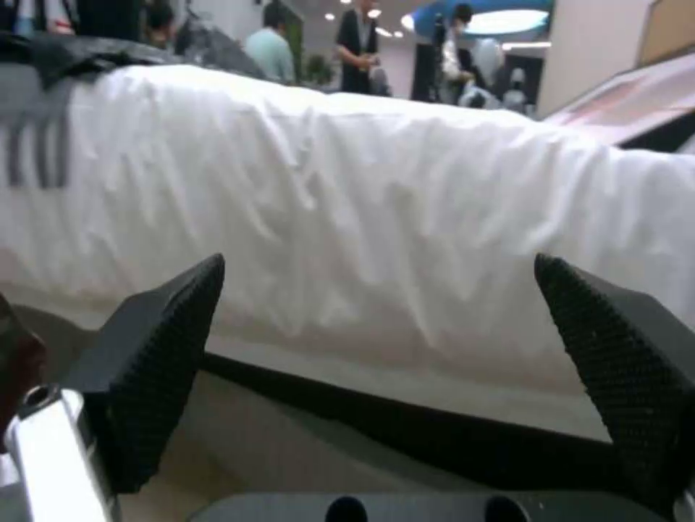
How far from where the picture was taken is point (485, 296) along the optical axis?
0.402m

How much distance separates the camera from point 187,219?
50.2cm

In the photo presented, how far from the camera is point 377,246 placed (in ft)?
1.423

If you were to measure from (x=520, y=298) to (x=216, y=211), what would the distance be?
0.399 metres

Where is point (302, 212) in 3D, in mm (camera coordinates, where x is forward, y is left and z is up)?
(459, 62, 46)

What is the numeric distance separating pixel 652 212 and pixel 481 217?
0.171 m

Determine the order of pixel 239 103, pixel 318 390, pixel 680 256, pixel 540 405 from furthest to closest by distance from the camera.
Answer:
pixel 318 390
pixel 239 103
pixel 540 405
pixel 680 256

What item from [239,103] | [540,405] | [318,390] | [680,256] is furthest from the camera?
[318,390]

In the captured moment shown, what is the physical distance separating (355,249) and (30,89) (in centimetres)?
56.1

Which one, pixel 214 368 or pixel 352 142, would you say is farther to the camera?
pixel 214 368

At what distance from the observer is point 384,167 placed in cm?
43.1

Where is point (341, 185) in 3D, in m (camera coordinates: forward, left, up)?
(0.444, 0.011, 0.070)

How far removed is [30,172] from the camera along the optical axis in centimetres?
55.2

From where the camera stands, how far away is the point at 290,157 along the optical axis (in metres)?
0.460

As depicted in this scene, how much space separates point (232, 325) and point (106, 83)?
0.346 metres

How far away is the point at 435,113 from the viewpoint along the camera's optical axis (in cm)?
43.2

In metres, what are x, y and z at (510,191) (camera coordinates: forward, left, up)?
(0.395, -0.180, 0.058)

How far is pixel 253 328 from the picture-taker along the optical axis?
51.4cm

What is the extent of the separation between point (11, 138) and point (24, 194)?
0.227ft

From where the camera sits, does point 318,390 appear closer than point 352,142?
No

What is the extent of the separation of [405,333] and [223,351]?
0.293m

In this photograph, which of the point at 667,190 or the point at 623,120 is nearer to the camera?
the point at 667,190

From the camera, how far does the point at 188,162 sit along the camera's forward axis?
1.629ft
